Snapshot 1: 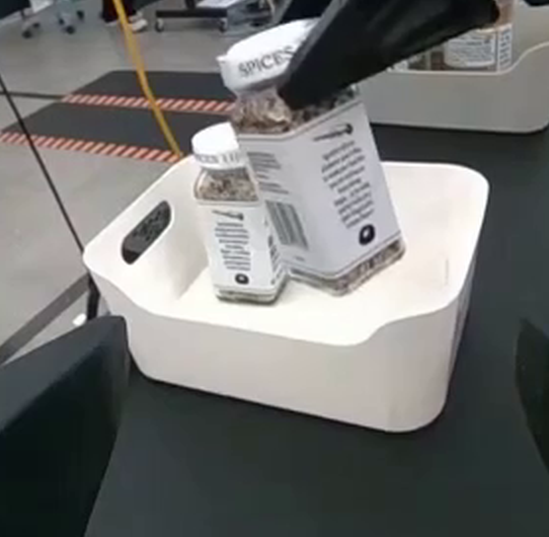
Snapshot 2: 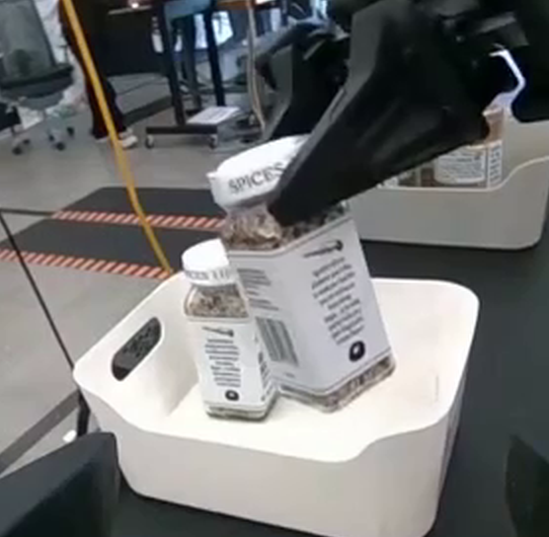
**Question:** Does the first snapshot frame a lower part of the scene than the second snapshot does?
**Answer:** yes

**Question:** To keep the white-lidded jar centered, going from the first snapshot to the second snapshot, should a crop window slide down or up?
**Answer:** down

